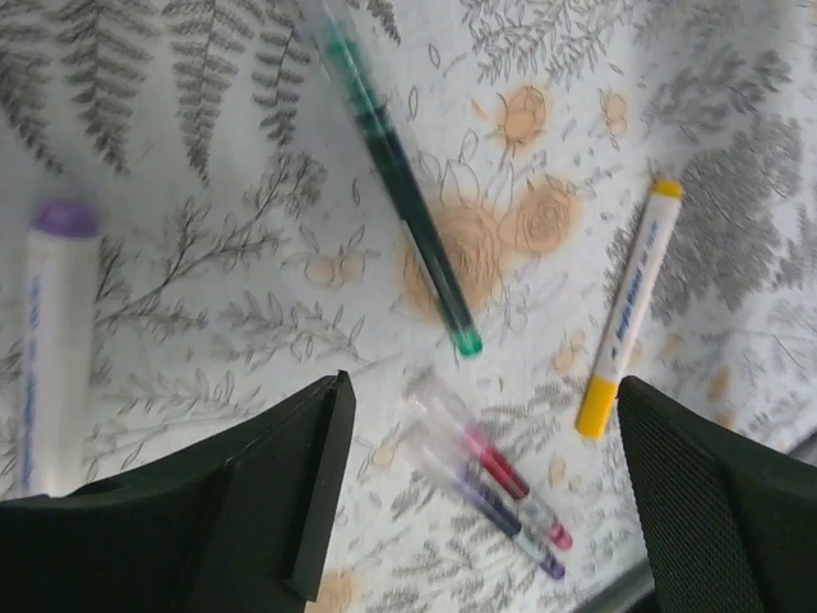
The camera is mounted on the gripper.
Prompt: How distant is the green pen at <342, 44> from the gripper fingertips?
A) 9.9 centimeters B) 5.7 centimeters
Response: A

